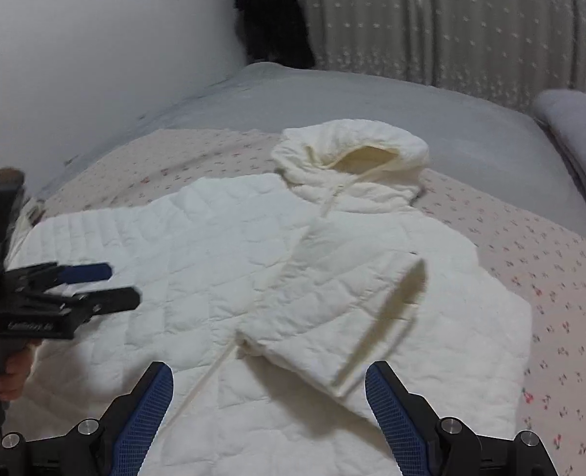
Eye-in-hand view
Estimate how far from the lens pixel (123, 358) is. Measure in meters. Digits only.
0.25

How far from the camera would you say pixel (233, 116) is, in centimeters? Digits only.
80

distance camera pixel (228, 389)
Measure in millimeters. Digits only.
215

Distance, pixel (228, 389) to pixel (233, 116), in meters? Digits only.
0.75

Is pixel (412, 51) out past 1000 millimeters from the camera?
Yep

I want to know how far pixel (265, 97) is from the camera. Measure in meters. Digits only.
0.94

